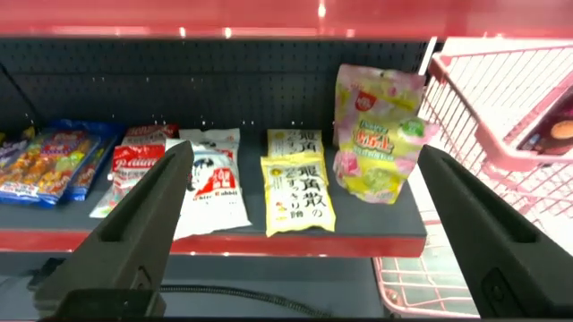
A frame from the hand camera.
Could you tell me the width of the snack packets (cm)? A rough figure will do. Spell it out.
Ten centimetres.
